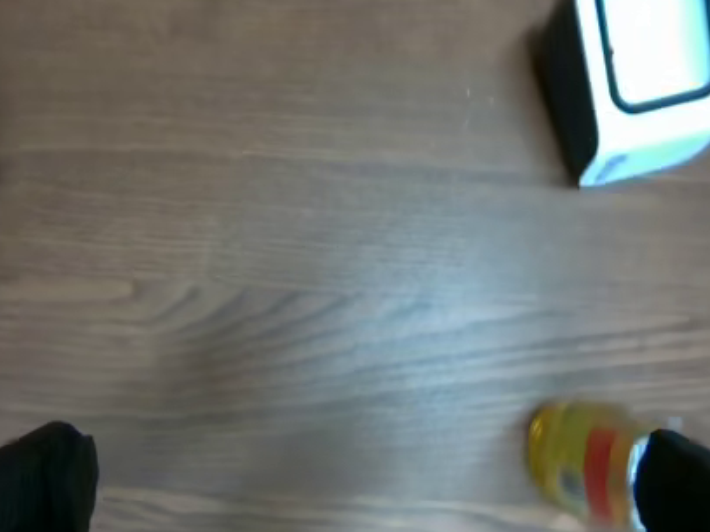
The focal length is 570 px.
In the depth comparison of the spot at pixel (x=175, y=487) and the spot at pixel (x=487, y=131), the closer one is the spot at pixel (x=175, y=487).
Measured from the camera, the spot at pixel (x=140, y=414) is 0.342 meters away.
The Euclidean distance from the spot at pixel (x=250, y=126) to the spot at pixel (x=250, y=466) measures 0.218 meters.
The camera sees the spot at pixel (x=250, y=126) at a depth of 0.380 meters.
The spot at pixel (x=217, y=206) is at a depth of 0.369 meters.
